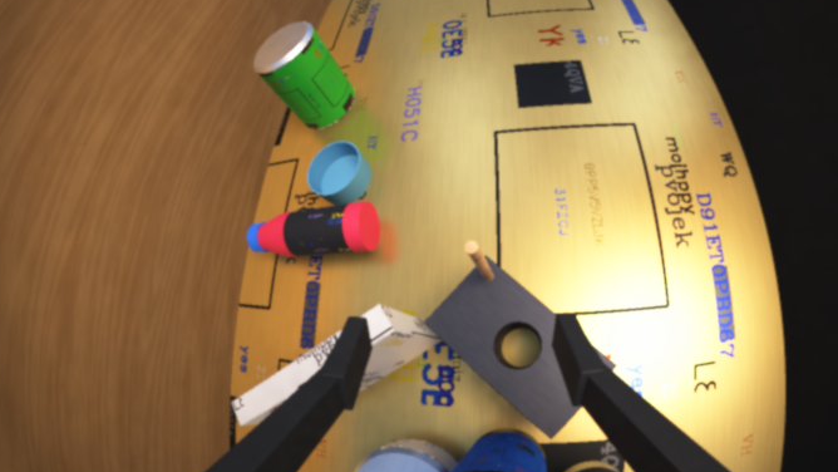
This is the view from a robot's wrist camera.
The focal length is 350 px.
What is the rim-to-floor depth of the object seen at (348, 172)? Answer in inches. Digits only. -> 0.9
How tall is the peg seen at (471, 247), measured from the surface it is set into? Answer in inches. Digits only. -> 2.4
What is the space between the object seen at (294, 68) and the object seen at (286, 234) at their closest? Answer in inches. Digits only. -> 4.5
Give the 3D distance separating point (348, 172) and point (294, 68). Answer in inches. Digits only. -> 4.7
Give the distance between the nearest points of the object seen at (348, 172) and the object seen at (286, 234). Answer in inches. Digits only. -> 0.4
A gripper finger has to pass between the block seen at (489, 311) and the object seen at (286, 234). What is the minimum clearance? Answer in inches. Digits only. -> 3.4
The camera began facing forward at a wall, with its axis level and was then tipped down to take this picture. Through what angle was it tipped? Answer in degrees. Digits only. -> 63
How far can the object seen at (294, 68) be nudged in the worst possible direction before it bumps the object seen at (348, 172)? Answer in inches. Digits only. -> 2.0
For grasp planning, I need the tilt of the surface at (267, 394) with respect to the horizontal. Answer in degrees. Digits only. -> 0
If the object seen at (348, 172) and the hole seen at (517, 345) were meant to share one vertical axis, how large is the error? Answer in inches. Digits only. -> 9.0
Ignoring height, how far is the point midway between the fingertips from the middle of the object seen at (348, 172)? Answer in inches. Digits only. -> 8.6
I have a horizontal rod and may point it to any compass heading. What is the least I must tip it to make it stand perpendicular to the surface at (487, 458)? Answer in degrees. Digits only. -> 0
